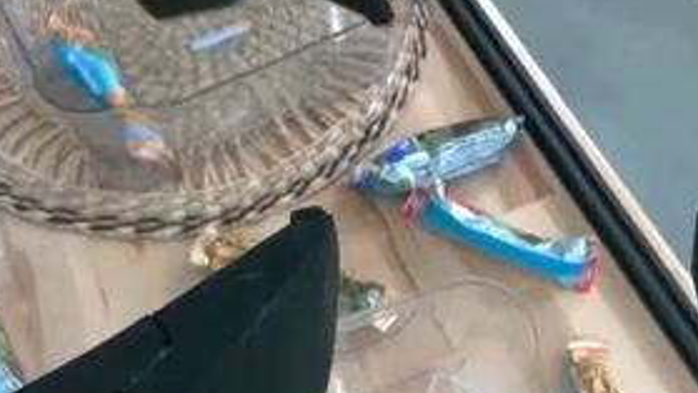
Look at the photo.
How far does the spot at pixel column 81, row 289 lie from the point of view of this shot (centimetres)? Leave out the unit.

52.4

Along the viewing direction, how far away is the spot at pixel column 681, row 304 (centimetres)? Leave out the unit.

51.6

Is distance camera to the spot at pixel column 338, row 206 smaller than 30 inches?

yes

